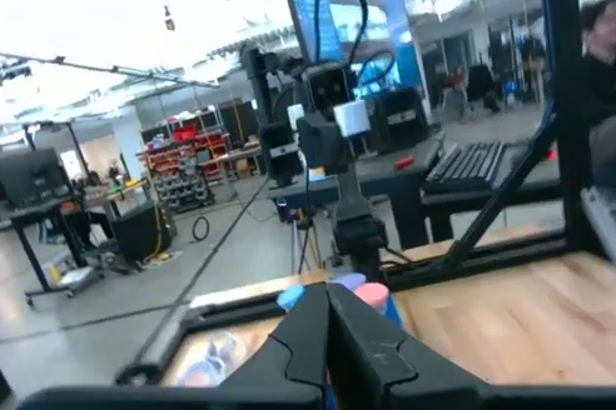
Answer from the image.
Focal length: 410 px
Teleop here, how wide is the white charger block at column 351, row 113 so I can set the jaws (cm)? Roughly is fine. Spell it out. Three centimetres
depth from camera for the white charger block at column 351, row 113
Give it in cm. Roughly is fine. Spell it out. Thirty-eight centimetres
